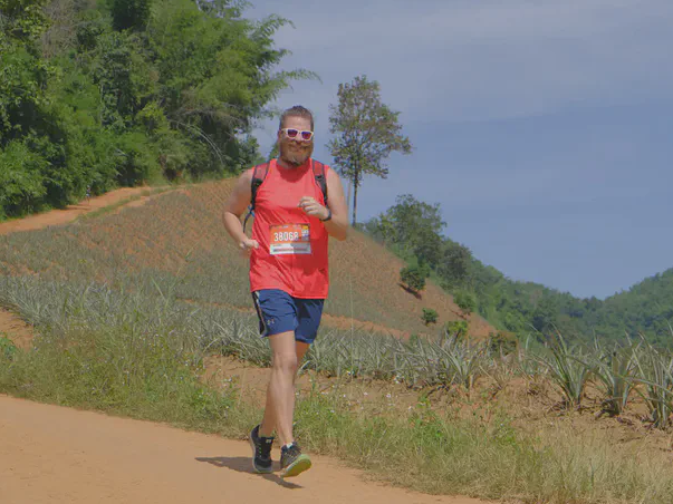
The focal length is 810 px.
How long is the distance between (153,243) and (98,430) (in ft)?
73.7

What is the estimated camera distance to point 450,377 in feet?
24.3

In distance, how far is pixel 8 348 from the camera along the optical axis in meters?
8.71

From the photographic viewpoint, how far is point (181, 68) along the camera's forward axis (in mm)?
41582

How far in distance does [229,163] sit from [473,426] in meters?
41.1

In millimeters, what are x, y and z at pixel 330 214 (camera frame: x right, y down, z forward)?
(-32, -214, 4665)

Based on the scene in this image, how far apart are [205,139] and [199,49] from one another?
473 centimetres

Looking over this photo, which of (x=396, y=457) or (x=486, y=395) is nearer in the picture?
(x=396, y=457)

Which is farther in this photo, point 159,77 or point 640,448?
point 159,77

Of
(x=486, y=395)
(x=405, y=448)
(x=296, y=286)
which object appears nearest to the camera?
(x=296, y=286)

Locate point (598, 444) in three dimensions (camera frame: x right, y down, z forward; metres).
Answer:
(1.73, 1.27, 5.39)

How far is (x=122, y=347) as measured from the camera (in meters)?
7.45

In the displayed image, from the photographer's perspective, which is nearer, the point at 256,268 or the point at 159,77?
the point at 256,268

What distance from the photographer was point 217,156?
145 feet

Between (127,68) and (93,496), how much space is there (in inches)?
1382

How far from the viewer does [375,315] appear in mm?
30719

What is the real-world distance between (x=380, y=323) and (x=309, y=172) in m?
23.1

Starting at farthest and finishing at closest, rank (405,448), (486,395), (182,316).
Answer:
(182,316) > (486,395) > (405,448)

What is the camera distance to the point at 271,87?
45.9m

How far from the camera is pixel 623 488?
444 centimetres

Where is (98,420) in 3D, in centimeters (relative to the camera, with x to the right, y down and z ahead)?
(-193, 137, 657)

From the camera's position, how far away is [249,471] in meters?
5.08

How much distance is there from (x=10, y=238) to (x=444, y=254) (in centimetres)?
4951
